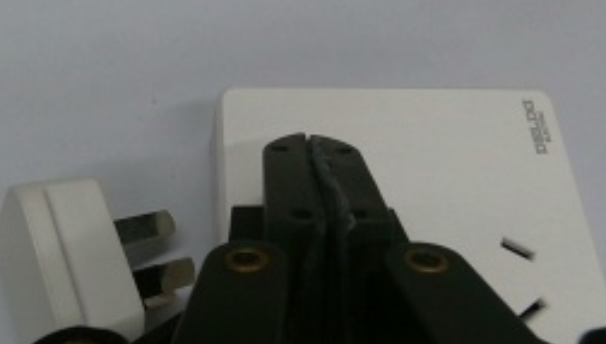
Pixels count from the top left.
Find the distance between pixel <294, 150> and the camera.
Along the camera's viewing axis, pixel <294, 150> is 3.9 inches out.
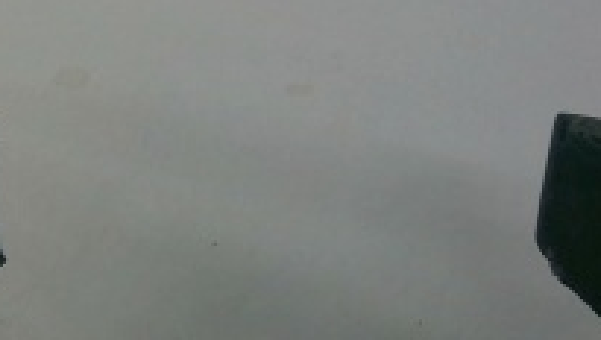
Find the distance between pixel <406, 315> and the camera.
Along the camera's viewing axis, pixel <406, 315> is 5.2 inches out.
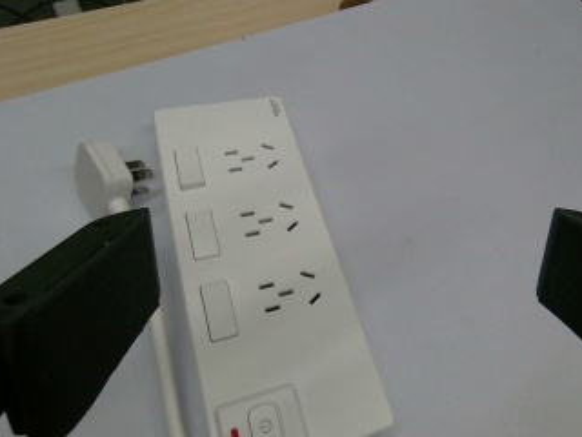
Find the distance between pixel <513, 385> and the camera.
Along the camera's viewing axis, pixel <513, 385> is 8.7 inches out.
